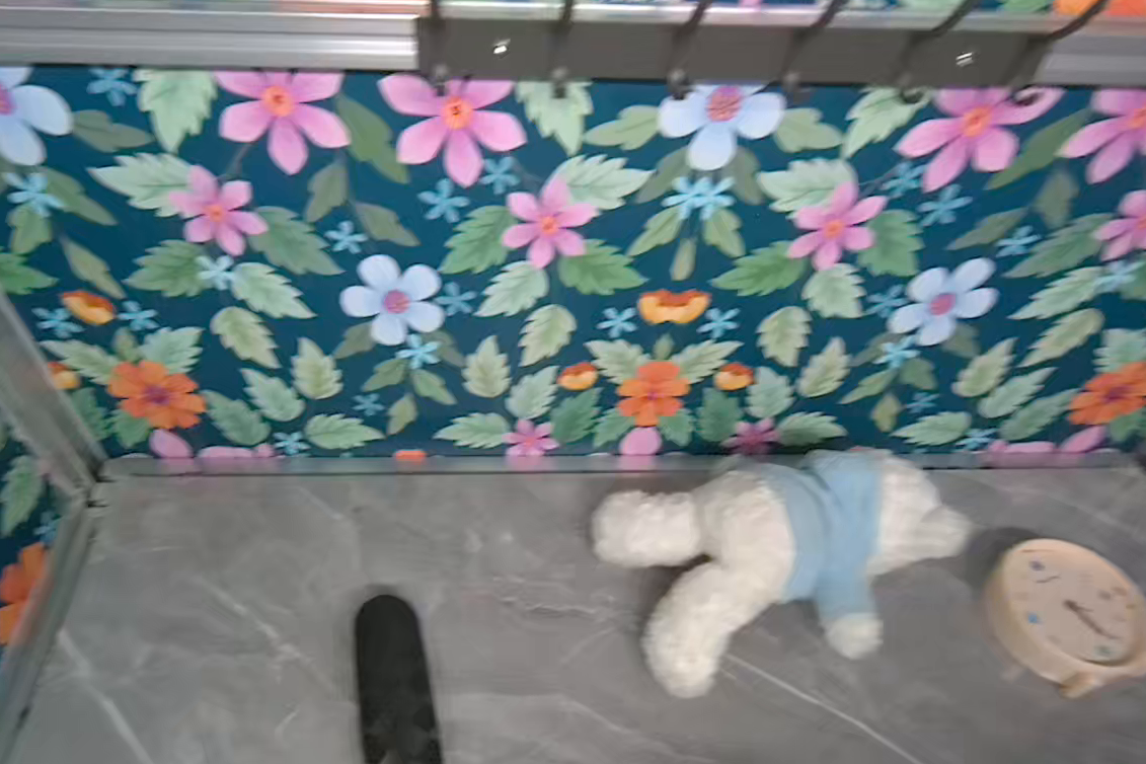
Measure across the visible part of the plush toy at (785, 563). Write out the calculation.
Real span ~ 25.4 cm
Edges: (670, 591), (965, 520)
Span in the image = sqrt((965 - 670)**2 + (591 - 520)**2) = 303 px
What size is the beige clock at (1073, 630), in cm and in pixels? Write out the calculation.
Real span ~ 13.1 cm
Edges: (1044, 539), (1093, 688)
Span in the image = sqrt((1093 - 1044)**2 + (688 - 539)**2) = 157 px
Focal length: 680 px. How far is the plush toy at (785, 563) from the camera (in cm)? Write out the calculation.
Distance = focal length * real span / span in the image = 680 * 25.4 / 303 = 57.0 cm
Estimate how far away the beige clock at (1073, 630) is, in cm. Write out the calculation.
Distance = focal length * real span / span in the image = 680 * 13.1 / 157 = 56.7 cm
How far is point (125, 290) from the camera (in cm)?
57.0
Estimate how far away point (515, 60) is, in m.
0.429
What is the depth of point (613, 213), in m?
0.538
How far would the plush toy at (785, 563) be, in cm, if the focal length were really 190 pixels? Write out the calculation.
Distance = focal length * real span / span in the image = 190 * 25.4 / 303 = 15.9 cm
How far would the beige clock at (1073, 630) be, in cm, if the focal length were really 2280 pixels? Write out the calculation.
Distance = focal length * real span / span in the image = 2280 * 13.1 / 157 = 190.2 cm
